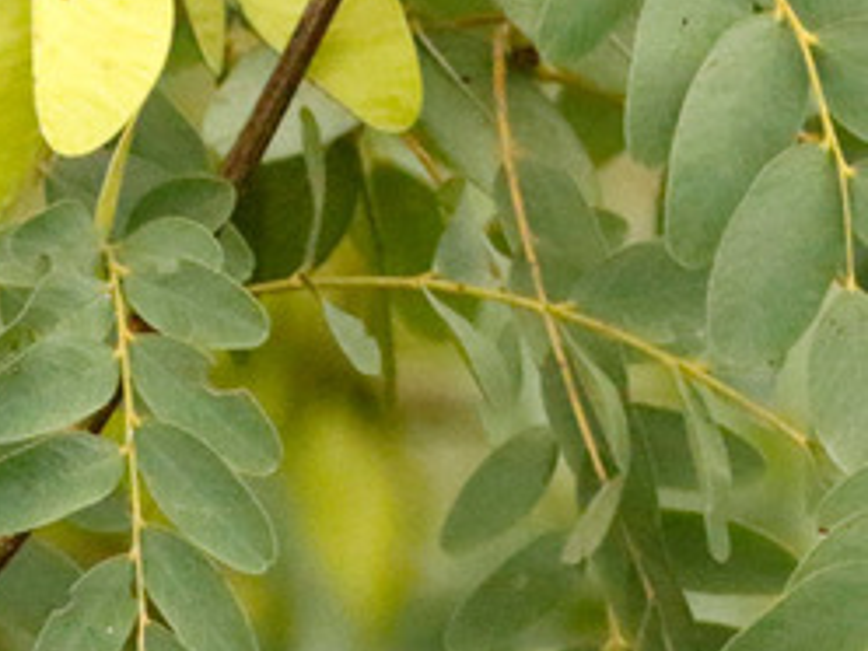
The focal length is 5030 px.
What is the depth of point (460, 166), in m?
0.925
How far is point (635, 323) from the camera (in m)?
0.895
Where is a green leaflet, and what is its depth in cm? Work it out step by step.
Position in the image: (729, 131)
Edge pixels: (677, 257), (778, 22)
Size in pixels = sqrt((778 - 677)^2 + (257 - 22)^2) = 256 px
Actual size: about 4.1 cm
Distance = focal length * actual size / size in pixels = 5030 * 4.1 / 256 = 80.6 cm
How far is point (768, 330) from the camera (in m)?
0.802
